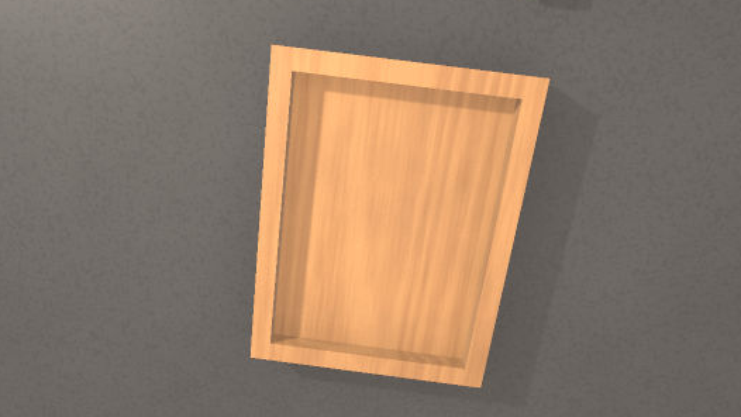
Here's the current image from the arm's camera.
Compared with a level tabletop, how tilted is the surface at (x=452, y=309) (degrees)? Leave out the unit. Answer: 0
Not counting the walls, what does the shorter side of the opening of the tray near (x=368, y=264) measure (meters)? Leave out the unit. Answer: 0.079
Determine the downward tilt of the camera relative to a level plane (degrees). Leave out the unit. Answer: 76
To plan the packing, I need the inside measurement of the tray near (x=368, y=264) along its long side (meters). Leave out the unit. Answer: 0.104
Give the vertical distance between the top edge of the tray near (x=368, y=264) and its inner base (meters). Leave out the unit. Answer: 0.008
